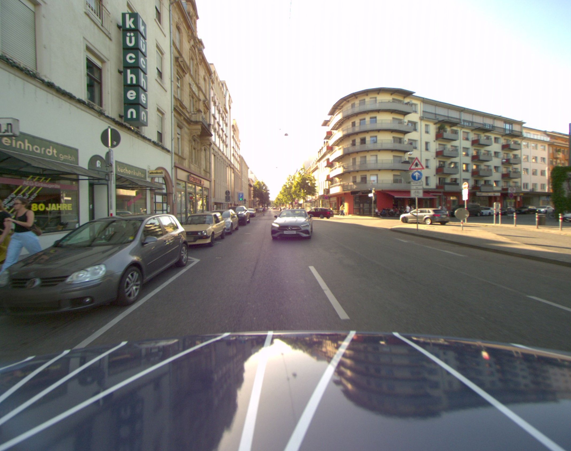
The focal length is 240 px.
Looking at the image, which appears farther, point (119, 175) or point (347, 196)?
point (347, 196)

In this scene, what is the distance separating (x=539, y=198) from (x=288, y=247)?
74.3 m

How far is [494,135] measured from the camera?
158 feet

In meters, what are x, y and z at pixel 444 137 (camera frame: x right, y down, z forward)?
(25.40, -14.28, 39.94)

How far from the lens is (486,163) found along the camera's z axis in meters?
48.0

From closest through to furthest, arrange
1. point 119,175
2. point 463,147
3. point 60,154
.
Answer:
point 60,154
point 119,175
point 463,147

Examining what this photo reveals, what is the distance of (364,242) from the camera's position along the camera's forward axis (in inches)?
426

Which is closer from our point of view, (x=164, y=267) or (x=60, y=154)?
(x=164, y=267)

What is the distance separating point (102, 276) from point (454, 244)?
12.0 metres

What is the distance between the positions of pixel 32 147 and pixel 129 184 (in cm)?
561

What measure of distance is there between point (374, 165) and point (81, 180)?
111ft

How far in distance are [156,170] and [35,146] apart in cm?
735

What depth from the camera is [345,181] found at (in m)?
39.5

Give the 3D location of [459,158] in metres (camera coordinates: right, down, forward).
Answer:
(29.84, -11.68, 43.47)

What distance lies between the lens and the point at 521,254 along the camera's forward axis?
27.0 ft

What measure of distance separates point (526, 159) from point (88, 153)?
75343 millimetres

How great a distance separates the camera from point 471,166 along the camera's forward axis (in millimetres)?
45362

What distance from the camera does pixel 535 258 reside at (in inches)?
299

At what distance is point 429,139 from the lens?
130ft

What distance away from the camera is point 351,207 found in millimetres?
38588

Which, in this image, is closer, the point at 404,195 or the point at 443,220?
the point at 443,220

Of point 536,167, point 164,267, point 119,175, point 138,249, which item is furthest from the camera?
point 536,167

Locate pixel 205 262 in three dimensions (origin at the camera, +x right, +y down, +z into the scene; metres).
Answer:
(-2.53, 1.15, 7.59)
